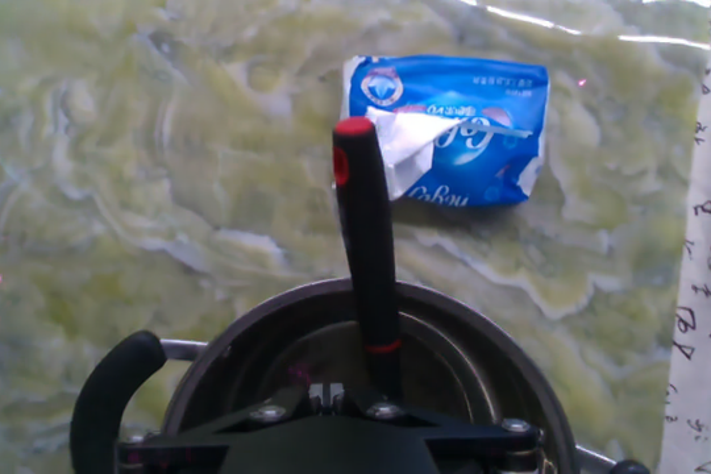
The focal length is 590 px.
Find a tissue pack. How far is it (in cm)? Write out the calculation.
Location: (462, 104)
Edge pixels: (438, 204), (448, 56)
Size in pixels = √((448 − 438)² + (204 − 56)²) = 148 px
Actual size ≈ 10.7 cm
Depth = focal length × actual size ÷ size in pixels = 590 × 10.7 ÷ 148 = 42.7 cm
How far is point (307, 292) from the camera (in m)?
0.338
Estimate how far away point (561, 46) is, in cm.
46.1
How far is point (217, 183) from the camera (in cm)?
46.7
